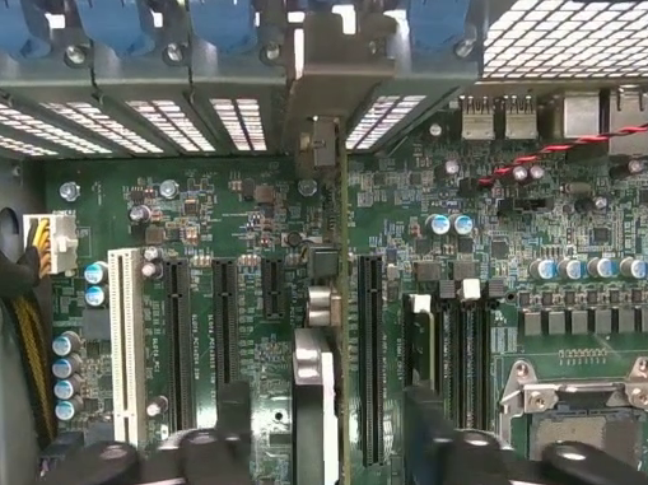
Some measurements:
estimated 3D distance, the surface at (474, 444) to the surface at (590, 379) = 150 millimeters.
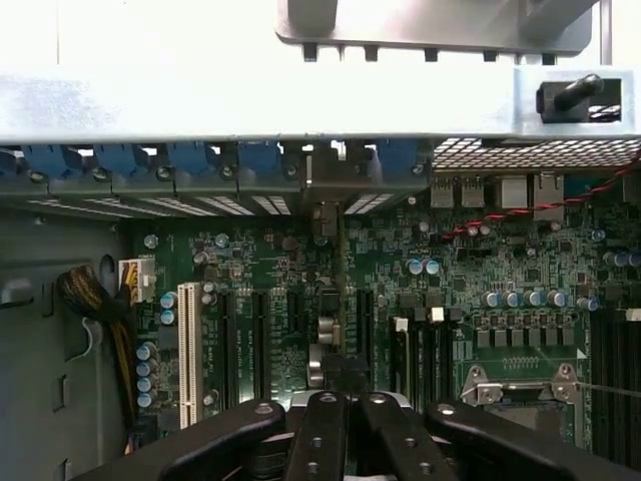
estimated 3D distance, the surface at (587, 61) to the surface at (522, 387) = 217 millimeters.
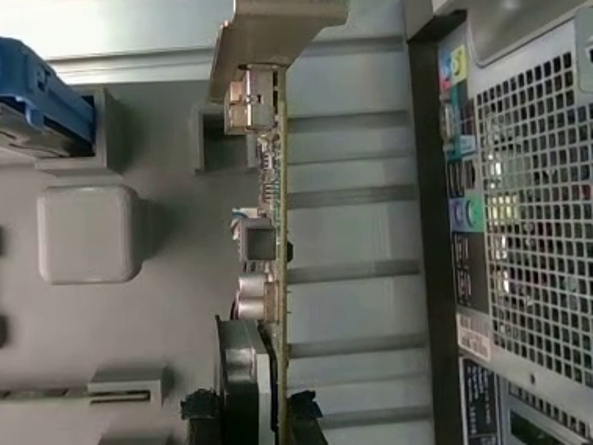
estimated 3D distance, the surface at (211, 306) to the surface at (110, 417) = 78 millimeters.
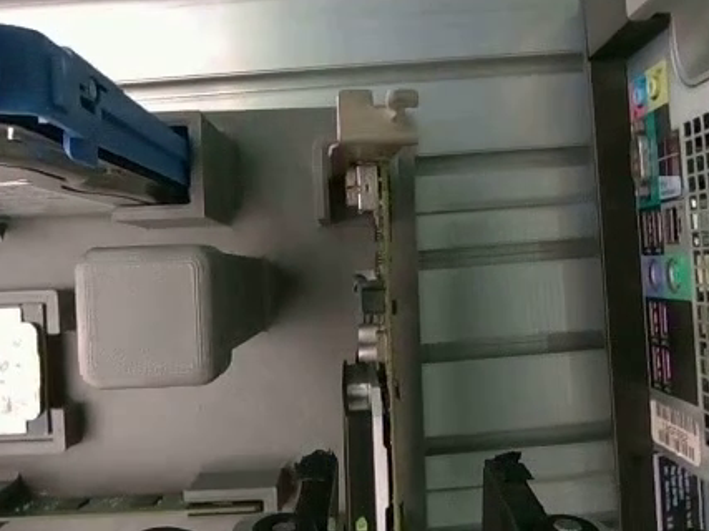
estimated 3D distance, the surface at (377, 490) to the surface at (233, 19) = 200 millimeters.
